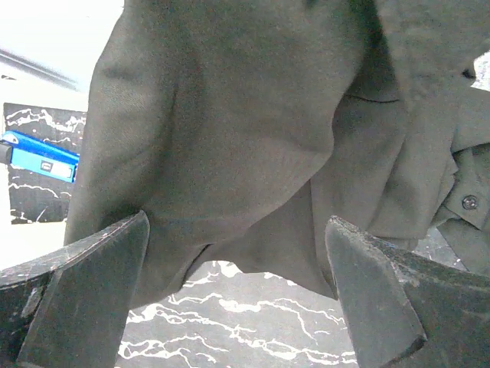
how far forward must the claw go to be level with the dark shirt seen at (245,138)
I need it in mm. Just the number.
33
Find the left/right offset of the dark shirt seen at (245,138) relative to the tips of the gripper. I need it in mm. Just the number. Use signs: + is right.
+5
